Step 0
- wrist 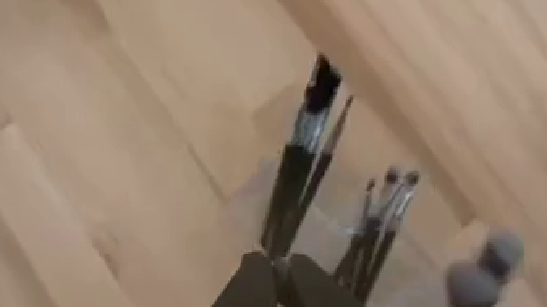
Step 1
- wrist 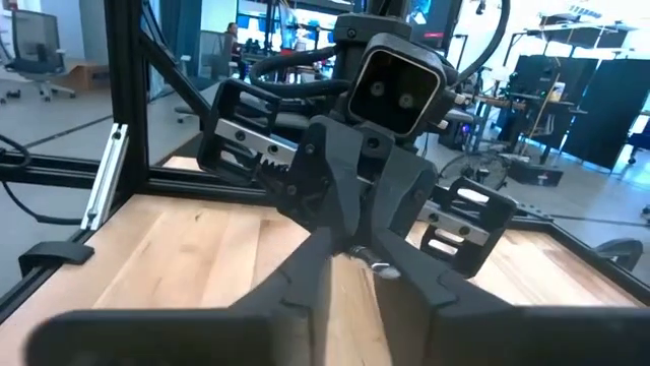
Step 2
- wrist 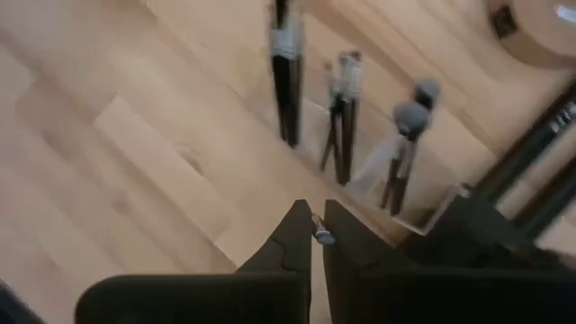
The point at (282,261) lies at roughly 6 centimeters from the camera.
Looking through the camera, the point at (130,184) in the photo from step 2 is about 32 centimeters away.
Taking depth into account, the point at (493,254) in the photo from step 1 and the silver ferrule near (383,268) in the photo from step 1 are 48 centimeters apart.
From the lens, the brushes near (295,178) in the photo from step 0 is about 30 centimeters away.
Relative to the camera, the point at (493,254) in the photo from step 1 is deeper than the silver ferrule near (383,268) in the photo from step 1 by 41 centimeters.
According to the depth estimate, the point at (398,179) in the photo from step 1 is 16 centimeters from the camera.
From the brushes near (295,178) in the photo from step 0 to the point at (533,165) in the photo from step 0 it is 20 centimeters.
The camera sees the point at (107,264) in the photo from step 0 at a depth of 34 centimeters.
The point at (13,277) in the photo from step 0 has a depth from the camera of 33 centimeters.
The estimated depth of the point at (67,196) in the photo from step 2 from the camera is 32 centimeters.
